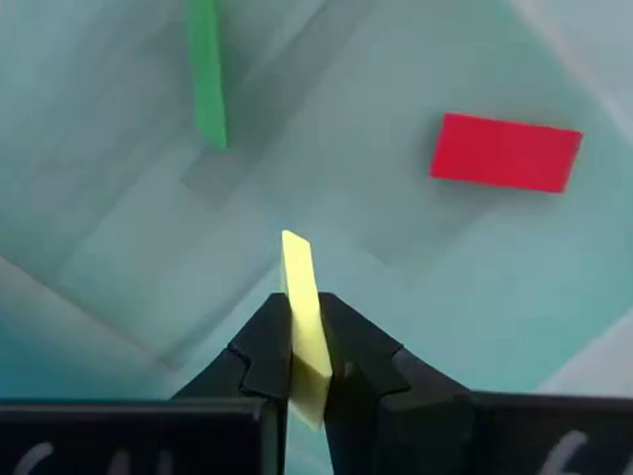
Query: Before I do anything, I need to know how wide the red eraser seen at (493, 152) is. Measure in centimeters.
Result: About 2.0 centimeters.
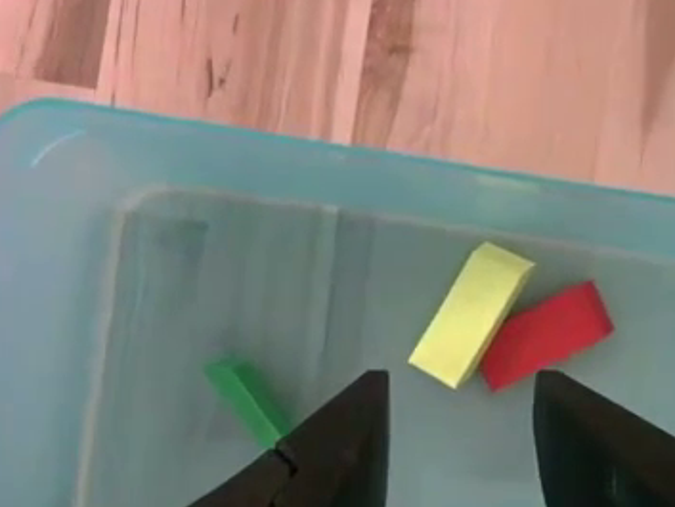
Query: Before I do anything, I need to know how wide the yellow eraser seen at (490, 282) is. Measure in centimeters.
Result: About 1.9 centimeters.
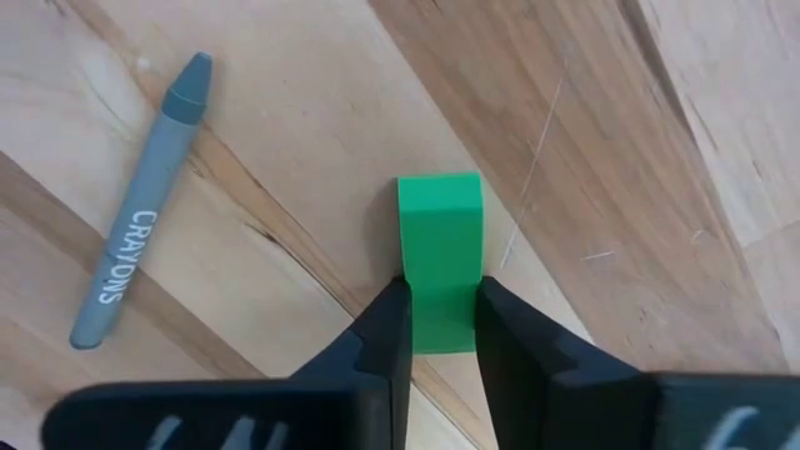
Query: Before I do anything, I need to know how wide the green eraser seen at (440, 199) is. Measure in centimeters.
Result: About 1.8 centimeters.
